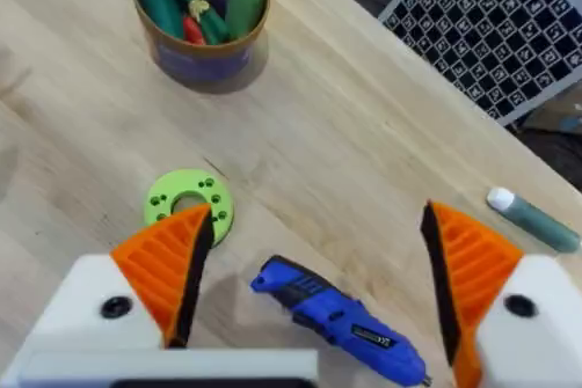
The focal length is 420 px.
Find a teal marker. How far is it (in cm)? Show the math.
Location: (535, 219)
Edges: (488, 192), (578, 249)
Apparent size = √((578 - 488)² + (249 - 192)²) = 107 px
True size ≈ 13.8 cm
Depth = focal length × true size / apparent size = 420 × 13.8 / 107 = 54.2 cm
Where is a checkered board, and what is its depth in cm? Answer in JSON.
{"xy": [507, 39], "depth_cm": 143.3}
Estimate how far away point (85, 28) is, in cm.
48.4
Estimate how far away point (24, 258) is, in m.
0.405
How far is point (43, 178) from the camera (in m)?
0.428
